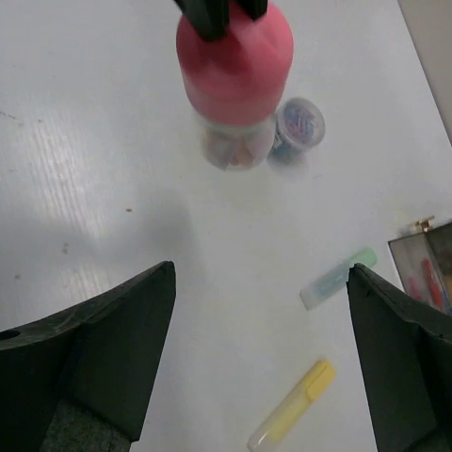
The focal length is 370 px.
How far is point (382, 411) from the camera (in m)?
0.101
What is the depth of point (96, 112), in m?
0.354
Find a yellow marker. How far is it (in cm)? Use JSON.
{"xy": [290, 407], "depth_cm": 37.0}
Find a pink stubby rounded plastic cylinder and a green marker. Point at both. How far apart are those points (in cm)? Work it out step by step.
Pink stubby rounded plastic cylinder: pixel (234, 74), depth ≈ 12.2 cm
Green marker: pixel (334, 280), depth ≈ 43.5 cm
Difference in the image plane ≈ 14.3 cm
Depth difference = 43.5 − 12.2 = 31.3 cm
Total distance = √(difference in the image plane² + depth difference²) = √(14.3² + 31.3²) = 34.4 cm
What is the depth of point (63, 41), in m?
0.354
